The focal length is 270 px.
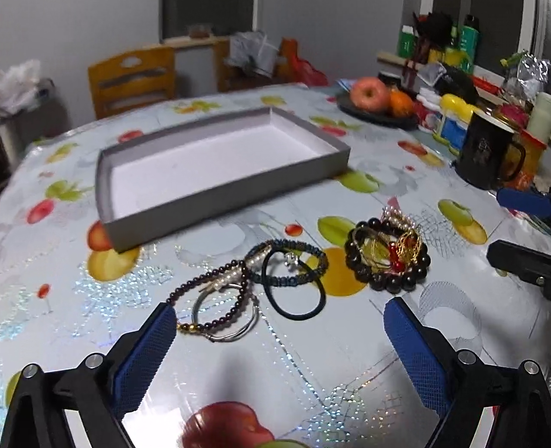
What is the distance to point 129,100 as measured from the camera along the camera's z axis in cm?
101.7

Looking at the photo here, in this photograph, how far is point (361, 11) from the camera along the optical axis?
0.93 meters

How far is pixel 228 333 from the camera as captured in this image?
17.1 cm

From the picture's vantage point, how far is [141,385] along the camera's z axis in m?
0.07

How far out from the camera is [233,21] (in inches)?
44.82

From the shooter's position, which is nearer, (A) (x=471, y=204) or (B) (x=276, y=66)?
(A) (x=471, y=204)

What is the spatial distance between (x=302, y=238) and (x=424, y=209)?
0.548 feet

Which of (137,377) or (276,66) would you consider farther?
(276,66)

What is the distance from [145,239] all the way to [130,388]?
0.18 metres

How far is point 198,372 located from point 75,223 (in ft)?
0.76

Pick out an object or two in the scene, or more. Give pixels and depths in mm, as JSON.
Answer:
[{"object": "tabletop", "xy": [66, 304], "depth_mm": 171}]

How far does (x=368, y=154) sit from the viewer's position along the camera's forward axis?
0.39 m

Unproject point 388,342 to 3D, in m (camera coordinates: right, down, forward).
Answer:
(0.081, 0.085, 0.166)

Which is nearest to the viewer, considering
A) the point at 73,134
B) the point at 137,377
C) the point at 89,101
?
the point at 137,377

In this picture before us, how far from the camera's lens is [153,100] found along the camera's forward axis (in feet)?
3.48

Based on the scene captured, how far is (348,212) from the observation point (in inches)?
10.90

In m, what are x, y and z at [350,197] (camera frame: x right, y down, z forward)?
(0.087, -0.031, 0.299)

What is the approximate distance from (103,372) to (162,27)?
1.45 m
